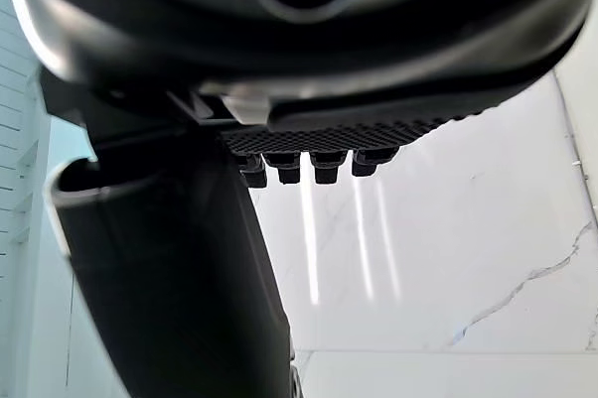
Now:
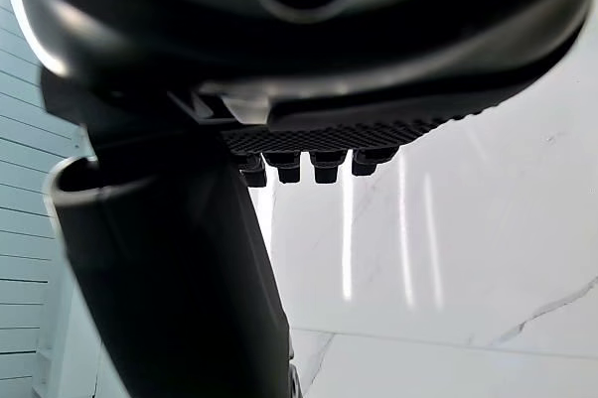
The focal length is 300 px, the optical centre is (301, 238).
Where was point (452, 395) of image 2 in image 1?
[416, 395]
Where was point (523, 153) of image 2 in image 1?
[453, 187]
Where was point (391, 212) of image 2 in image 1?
[352, 239]
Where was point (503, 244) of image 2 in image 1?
[444, 263]
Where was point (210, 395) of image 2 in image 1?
on the gripper
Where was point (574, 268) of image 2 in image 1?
[499, 281]
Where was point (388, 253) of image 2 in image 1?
[352, 275]
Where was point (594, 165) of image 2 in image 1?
[507, 197]
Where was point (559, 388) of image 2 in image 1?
[497, 379]
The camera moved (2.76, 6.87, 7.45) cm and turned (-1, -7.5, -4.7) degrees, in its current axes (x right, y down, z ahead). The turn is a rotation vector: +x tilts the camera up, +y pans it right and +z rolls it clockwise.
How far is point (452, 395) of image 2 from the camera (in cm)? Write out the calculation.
In image 1: (416, 395)
Lens distortion: small
Corrected for the turn = (416, 395) rotated by (1, 7.5, 4.7) degrees = (448, 408)
Disparity in y = 408 - 395 = 13 px
Pixels from centre = 408 - 238 = 170 px
Depth = (focal length * move down - pixels from centre * move ahead) / disparity = (300 * 6.87 - 170 * 7.45) / 13 = (2061 - 1266.5) / 13 = 794.5 / 13 = 61.1 cm
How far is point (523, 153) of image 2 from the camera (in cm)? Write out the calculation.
In image 1: (453, 187)
Lens distortion: small
Corrected for the turn = (453, 187) rotated by (1, 7.5, 4.7) degrees = (511, 193)
Disparity in y = 193 - 153 = 40 px
Pixels from centre = 193 - 238 = -45 px
Depth = (focal length * move down - pixels from centre * move ahead) / disparity = (300 * 6.87 - (-45) * 7.45) / 40 = (2061 - (-335.25)) / 40 = 2396.25 / 40 = 59.9 cm
